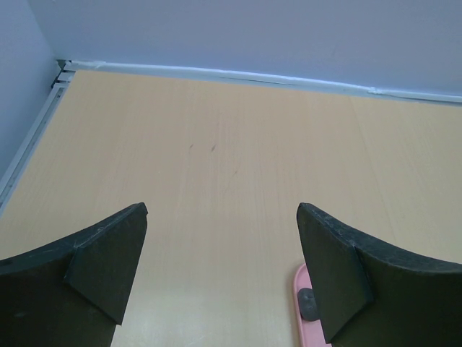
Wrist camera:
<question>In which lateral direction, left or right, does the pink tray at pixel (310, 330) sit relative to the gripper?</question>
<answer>right</answer>
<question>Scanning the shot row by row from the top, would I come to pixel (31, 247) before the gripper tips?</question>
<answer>no</answer>
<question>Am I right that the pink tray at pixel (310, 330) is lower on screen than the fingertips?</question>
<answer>yes</answer>
